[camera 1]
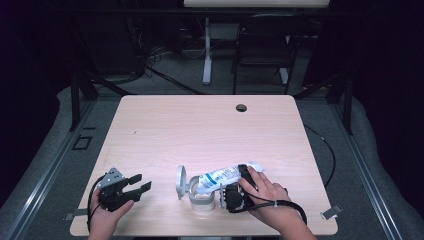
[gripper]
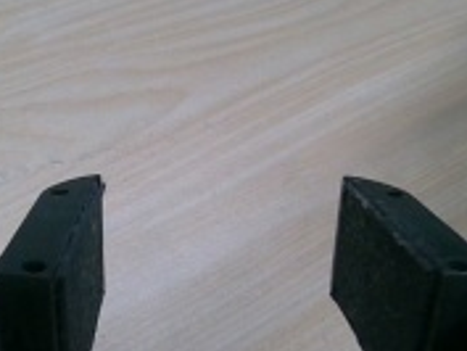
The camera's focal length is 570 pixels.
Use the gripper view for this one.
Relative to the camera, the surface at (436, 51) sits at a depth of 30 cm.
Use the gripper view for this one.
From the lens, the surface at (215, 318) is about 17 cm away.
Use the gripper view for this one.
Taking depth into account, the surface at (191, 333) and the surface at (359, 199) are 9 cm apart.
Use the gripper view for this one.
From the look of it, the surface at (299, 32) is 29 cm from the camera.
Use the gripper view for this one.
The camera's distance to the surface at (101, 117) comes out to 22 cm.
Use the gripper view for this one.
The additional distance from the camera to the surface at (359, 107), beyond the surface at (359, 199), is 16 cm.
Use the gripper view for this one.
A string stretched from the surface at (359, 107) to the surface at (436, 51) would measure 7 cm.
